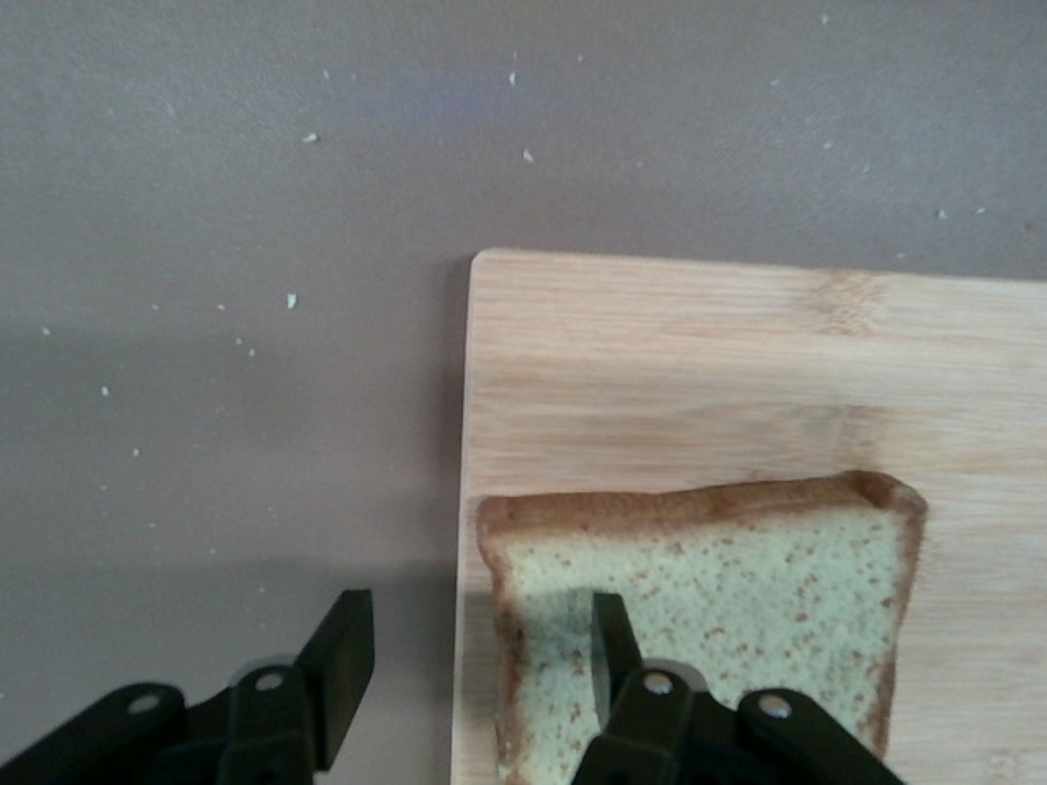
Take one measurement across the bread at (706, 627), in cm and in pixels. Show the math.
Real size ~ 10.6 cm
Opposite edges: (501, 642), (903, 613)
Apparent size = sqrt((903 - 501)**2 + (642 - 613)**2) = 403 px
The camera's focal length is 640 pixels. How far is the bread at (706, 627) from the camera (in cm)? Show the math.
Distance from the camera = focal length * real size / apparent size = 640 * 10.6 / 403 = 16.8 cm
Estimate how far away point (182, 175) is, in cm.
15.9
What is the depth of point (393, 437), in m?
0.178
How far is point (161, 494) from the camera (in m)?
0.176
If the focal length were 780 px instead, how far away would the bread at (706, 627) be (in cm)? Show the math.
Distance from the camera = focal length * real size / apparent size = 780 * 10.6 / 403 = 20.5 cm
